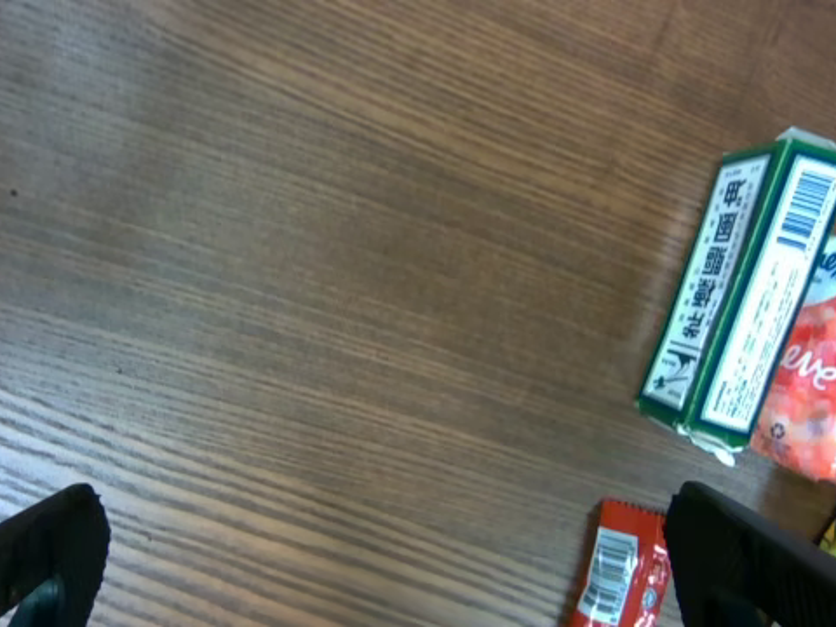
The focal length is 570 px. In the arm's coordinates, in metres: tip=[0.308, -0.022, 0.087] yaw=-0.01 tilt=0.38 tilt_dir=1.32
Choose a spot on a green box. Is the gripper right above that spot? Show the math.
Green box: pixel (781, 182)
Going straight down, the gripper lands at: (359, 388)
Offset right in the image ~ 0.123 m
Offset up in the image ~ 0.068 m
Image right, in the arm's axes = (cos(yaw), sin(yaw)) = (cos(-0.01), sin(-0.01)) = (1.000, -0.010)
Image up, in the arm's axes = (-sin(yaw), cos(yaw)) = (0.010, 1.000)
Move = offset right * image right + offset up * image up = 0.123 * (1.000, -0.010) + 0.068 * (0.010, 1.000) = (0.124, 0.067) m
Target = tip + move = (0.308, -0.022) + (0.124, 0.067) = (0.432, 0.045) m
Length of the move = sqrt(0.124**2 + 0.067**2) = 0.141 m
Lined up (within 0.02 m)? 0.141 >= 0.02, so no
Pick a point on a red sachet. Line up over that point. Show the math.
Red sachet: pixel (626, 580)
Going straight down, the gripper lands at: (359, 388)
Offset right in the image ~ 0.096 m
Offset up in the image ~ -0.071 m
Image right, in the arm's axes = (cos(yaw), sin(yaw)) = (cos(-0.01), sin(-0.01)) = (1.000, -0.010)
Image up, in the arm's axes = (-sin(yaw), cos(yaw)) = (0.010, 1.000)
Move = offset right * image right + offset up * image up = 0.096 * (1.000, -0.010) + (-0.071) * (0.010, 1.000) = (0.095, -0.072) m
Target = tip + move = (0.308, -0.022) + (0.095, -0.072) = (0.403, -0.094) m
Length of the move = sqrt(0.095**2 + (-0.072)**2) = 0.119 m
Already lined up (within 0.02 m)? 0.119 >= 0.02, so no
